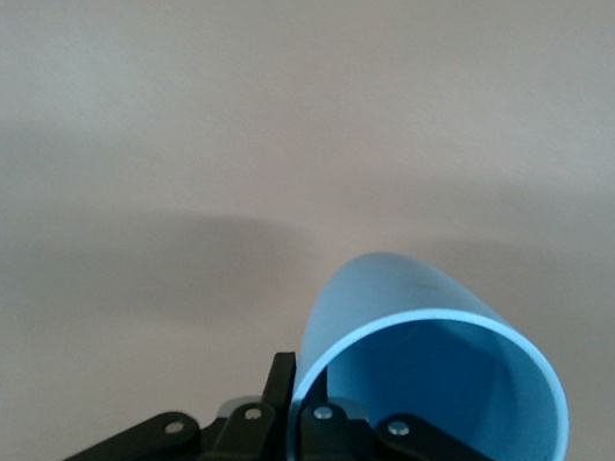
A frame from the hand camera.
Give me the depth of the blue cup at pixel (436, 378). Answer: 19.0 centimetres
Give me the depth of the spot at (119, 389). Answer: 34.4 centimetres
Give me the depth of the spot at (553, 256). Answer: 33.2 centimetres
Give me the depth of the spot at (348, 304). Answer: 15.1 centimetres
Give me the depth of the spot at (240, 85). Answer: 30.4 centimetres
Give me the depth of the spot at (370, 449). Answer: 11.0 centimetres
